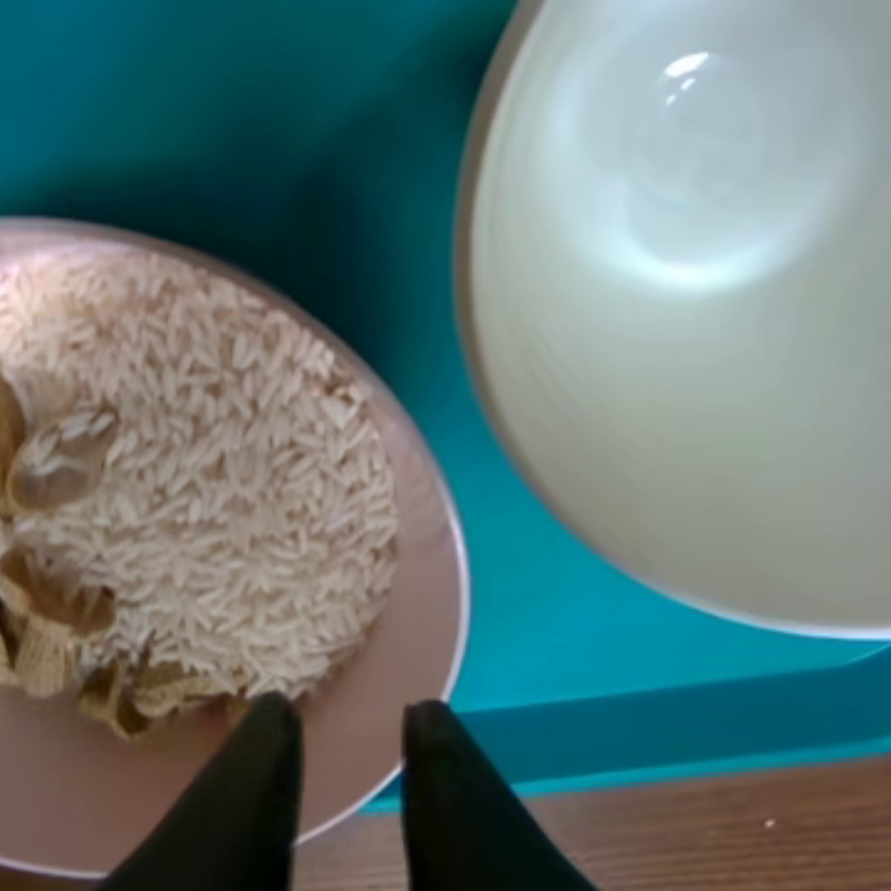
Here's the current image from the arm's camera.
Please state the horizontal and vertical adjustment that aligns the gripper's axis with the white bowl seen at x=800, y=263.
You'd move 7.3 cm right and 4.2 cm up.
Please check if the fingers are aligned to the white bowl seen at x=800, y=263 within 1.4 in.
No.
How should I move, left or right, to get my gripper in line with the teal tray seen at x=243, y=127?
The answer is left.
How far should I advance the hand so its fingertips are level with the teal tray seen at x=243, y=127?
Close to 7.6 cm.
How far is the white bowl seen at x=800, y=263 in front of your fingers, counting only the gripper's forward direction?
Close to 5.9 cm.
